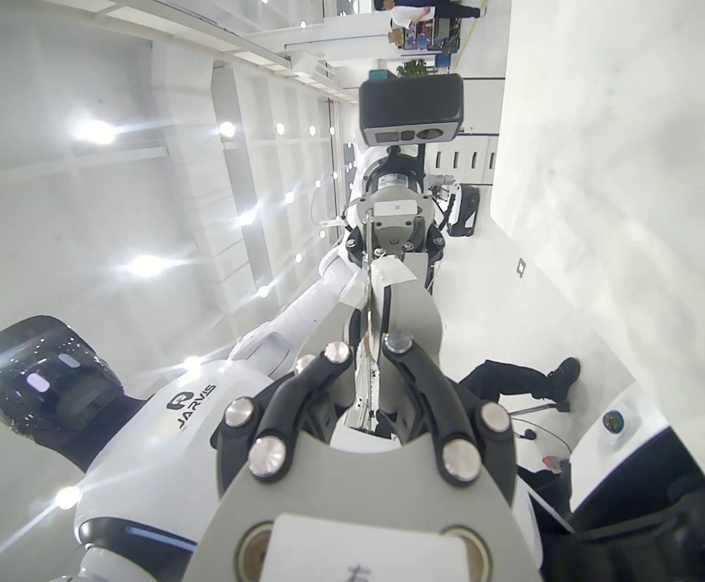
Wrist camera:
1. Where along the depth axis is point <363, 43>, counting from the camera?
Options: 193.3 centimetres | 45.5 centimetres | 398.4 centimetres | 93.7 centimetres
398.4 centimetres
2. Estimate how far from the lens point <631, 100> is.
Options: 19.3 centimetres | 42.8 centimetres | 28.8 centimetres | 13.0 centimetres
19.3 centimetres
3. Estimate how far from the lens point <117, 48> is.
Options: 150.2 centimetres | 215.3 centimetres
215.3 centimetres
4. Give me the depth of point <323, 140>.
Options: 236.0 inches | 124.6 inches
236.0 inches
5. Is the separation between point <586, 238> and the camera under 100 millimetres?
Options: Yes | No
No
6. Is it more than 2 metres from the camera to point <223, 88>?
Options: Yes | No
Yes
